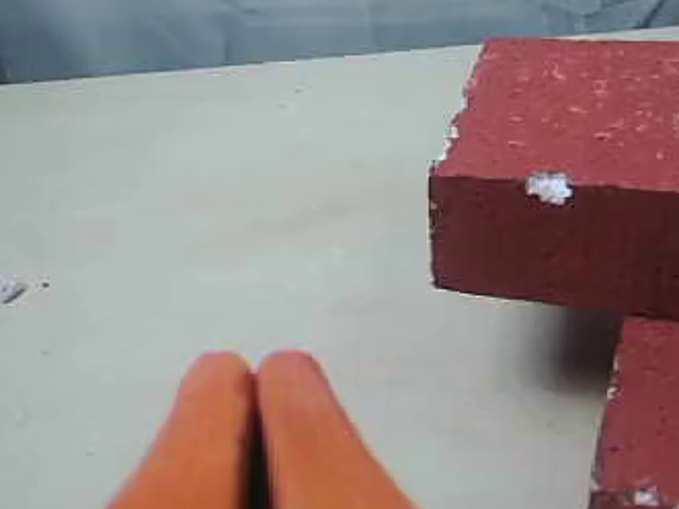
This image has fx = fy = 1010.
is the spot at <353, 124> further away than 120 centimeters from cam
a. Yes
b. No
b. No
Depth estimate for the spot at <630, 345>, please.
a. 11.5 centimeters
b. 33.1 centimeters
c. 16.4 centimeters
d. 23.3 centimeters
b. 33.1 centimeters
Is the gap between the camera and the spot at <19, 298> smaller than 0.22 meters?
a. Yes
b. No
b. No
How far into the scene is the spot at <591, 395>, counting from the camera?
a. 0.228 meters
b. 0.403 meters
b. 0.403 meters
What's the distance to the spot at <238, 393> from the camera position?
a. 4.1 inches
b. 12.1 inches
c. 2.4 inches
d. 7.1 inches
a. 4.1 inches
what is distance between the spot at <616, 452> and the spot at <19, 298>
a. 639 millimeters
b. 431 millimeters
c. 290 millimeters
c. 290 millimeters
